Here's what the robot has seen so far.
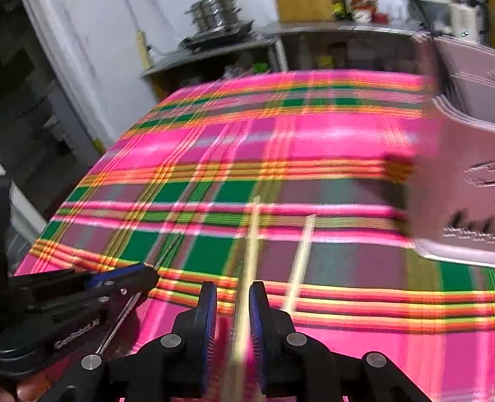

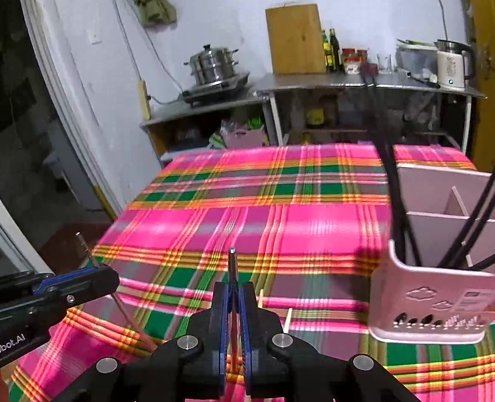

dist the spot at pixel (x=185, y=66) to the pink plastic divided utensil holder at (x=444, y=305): 1.83 meters
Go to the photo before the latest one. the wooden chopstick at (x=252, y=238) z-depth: 0.21 meters
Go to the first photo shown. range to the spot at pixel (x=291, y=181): 0.25 meters
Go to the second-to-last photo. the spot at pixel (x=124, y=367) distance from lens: 0.06 meters
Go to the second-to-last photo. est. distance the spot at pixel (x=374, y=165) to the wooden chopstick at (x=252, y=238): 0.15 meters
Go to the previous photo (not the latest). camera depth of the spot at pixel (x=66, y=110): 1.49 meters
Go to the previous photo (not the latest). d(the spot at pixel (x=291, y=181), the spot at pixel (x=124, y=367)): 0.22 meters
